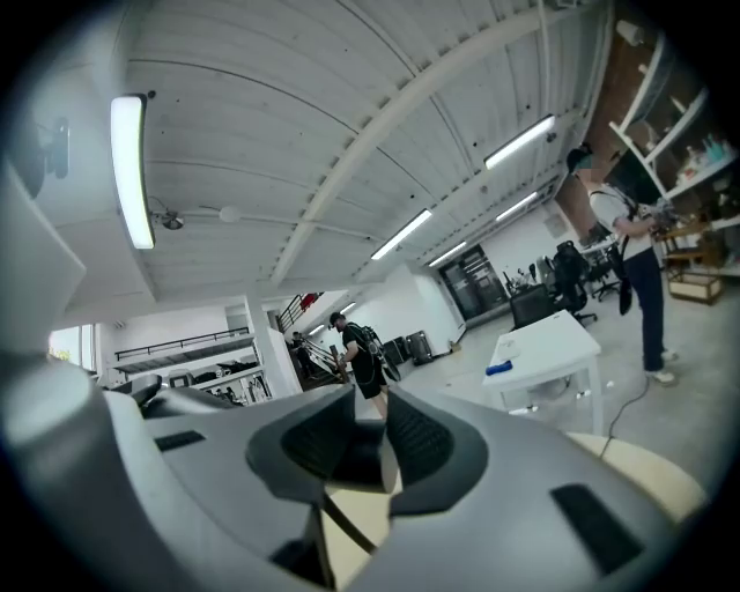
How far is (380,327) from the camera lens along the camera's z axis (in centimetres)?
492.4

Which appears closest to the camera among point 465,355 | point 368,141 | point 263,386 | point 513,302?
point 368,141

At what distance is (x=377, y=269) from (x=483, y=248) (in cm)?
311.2

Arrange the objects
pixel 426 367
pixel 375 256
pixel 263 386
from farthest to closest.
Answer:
pixel 426 367 → pixel 375 256 → pixel 263 386

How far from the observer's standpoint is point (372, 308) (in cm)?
502.8

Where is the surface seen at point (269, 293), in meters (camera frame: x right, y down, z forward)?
(-1.759, -0.140, 2.711)

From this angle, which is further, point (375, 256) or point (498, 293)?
point (498, 293)

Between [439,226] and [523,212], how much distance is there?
2.710m

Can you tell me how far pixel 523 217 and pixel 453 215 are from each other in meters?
2.419

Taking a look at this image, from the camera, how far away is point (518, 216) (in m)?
3.651

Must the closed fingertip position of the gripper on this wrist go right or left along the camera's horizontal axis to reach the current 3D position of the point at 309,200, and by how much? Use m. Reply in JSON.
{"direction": "left", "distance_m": 0.701}

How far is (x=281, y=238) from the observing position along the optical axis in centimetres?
205.9

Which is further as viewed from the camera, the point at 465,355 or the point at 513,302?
the point at 465,355

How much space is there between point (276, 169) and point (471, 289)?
16.732 ft

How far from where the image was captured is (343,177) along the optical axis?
4.701 ft

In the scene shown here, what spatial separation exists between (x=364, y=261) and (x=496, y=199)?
3.499m

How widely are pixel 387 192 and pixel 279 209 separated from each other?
1.370 meters

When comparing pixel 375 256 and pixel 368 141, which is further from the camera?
pixel 375 256

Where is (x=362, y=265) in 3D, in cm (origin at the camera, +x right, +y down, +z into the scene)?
(-23.9, -83.0, 394.3)

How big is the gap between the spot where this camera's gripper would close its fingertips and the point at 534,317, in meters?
2.151

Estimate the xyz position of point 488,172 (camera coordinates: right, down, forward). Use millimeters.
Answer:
(1878, -2090, 2124)

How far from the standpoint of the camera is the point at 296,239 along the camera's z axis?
2048 mm

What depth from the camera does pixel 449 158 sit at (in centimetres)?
178.7

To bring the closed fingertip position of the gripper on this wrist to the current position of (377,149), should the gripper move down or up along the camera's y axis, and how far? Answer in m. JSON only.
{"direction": "up", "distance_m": 1.573}

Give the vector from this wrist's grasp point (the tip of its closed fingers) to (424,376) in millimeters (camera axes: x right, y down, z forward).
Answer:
(1112, 1544, 3329)

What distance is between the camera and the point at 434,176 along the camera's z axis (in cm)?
203.4

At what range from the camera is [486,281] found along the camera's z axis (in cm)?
436.3
